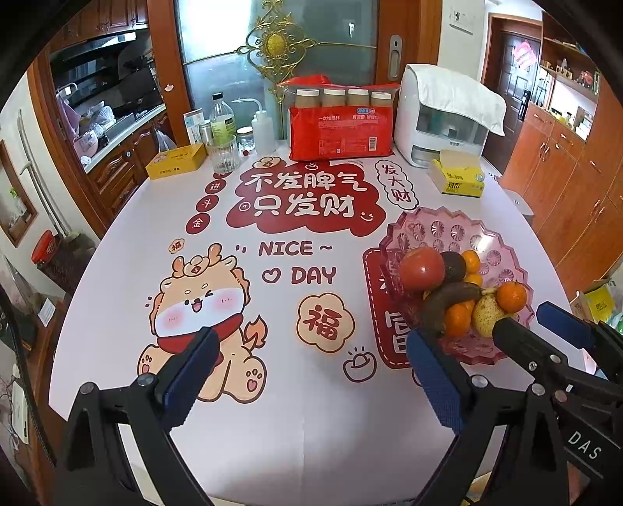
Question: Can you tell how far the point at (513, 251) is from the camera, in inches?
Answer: 12.1 inches

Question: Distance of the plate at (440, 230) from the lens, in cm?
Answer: 37.5 centimeters

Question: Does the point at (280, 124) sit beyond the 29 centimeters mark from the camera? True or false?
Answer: true

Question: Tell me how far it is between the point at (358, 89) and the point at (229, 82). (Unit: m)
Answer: 0.403 meters

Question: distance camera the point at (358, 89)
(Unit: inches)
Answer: 19.0 inches

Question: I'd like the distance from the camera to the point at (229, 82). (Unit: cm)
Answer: 55.9 centimeters

